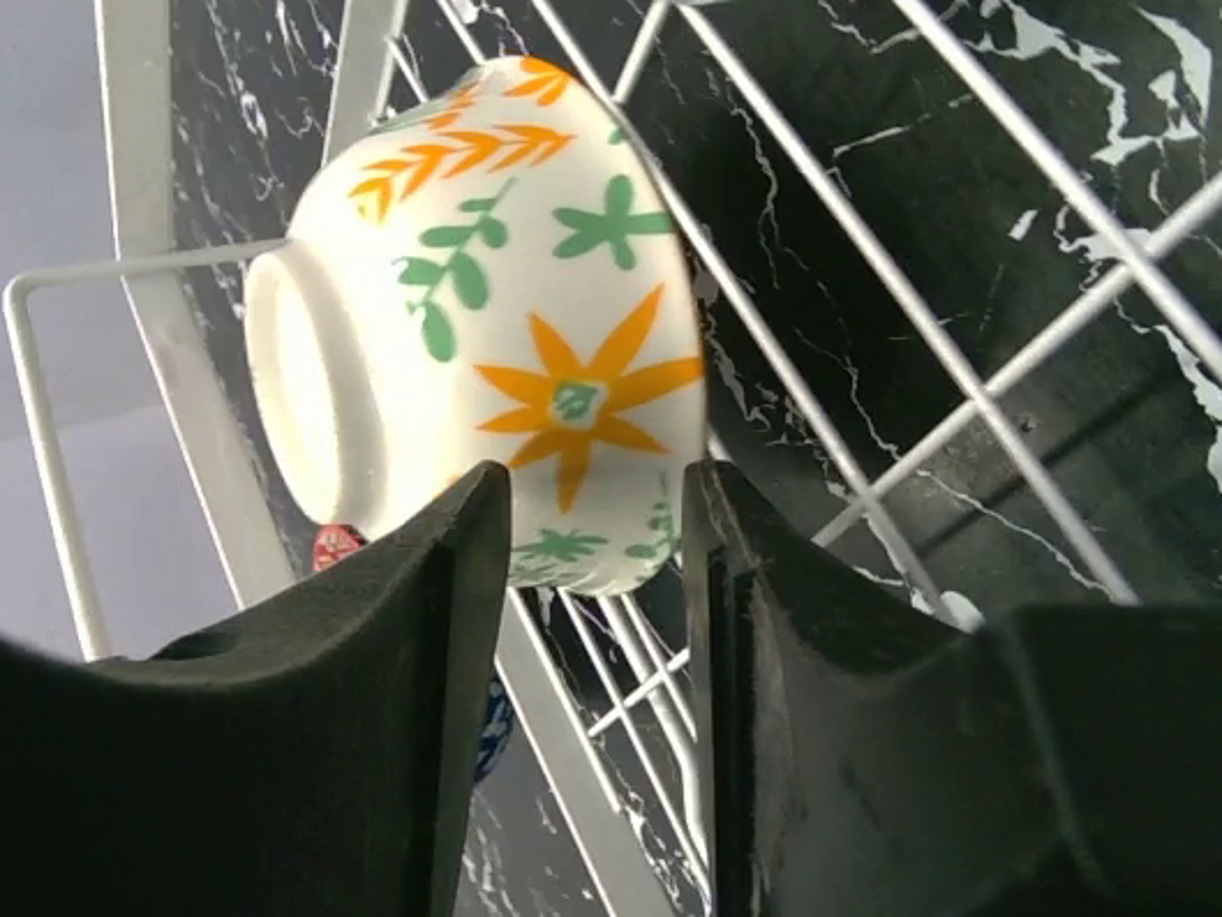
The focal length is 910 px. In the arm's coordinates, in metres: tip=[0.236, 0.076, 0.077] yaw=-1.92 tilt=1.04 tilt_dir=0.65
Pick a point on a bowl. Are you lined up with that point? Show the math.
Bowl: pixel (472, 296)
Going straight down, the gripper lands at: (670, 453)
Offset right in the image ≈ -0.022 m
Offset up in the image ≈ 0.027 m
Image right, in the arm's axes = (cos(yaw), sin(yaw)) = (cos(-1.92), sin(-1.92)) = (-0.342, -0.940)
Image up, in the arm's axes = (-sin(yaw), cos(yaw)) = (0.940, -0.342)
Move = offset right · image right + offset up · image up = -0.022 · (-0.342, -0.940) + 0.027 · (0.940, -0.342) = (0.033, 0.011) m
Target = tip + move = (0.236, 0.076) + (0.033, 0.011) = (0.269, 0.087) m
Length of the move = √(0.033² + 0.011²) = 0.035 m
Lined up (within 0.02 m)? 0.035 ≥ 0.02, so no
